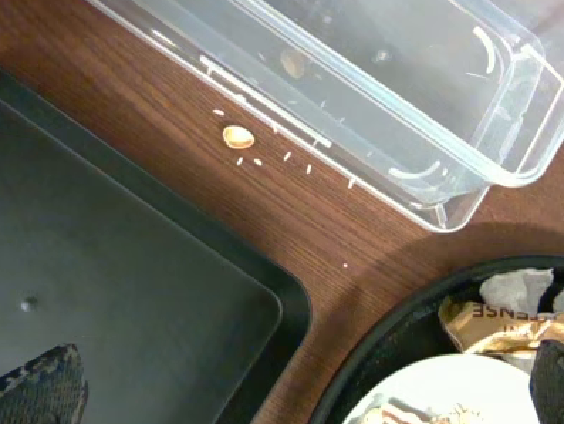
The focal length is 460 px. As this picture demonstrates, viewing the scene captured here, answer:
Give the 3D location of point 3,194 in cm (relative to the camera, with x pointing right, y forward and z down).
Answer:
(-16.2, 27.9, -1.0)

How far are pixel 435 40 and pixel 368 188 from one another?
0.446ft

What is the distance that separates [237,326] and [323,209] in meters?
0.09

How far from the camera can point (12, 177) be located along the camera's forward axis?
0.28 m

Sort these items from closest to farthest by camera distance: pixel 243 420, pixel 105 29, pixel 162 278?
1. pixel 243 420
2. pixel 162 278
3. pixel 105 29

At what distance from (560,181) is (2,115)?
391 mm

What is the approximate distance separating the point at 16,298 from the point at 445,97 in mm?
313

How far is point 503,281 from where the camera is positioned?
0.30 meters

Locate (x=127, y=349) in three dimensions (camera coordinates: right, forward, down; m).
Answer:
(-0.089, 0.273, 0.079)

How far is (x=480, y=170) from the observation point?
22.1 centimetres

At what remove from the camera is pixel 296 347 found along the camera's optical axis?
27.3 centimetres

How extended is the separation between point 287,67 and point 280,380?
19.9cm

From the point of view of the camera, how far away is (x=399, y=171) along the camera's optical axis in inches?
12.40

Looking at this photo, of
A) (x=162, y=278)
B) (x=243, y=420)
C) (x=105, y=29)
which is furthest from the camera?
(x=105, y=29)

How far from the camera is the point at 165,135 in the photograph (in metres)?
0.30

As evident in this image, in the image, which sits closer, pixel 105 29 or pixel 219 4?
pixel 219 4

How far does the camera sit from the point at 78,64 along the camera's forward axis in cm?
30.4

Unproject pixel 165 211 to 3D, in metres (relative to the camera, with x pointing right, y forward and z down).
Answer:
(-0.070, 0.287, -0.001)

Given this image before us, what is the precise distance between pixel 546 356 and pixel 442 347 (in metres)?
0.23

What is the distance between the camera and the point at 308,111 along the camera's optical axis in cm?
31.2

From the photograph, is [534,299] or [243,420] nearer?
[243,420]

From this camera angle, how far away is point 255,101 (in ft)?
1.02

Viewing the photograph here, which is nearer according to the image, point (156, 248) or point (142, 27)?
point (156, 248)
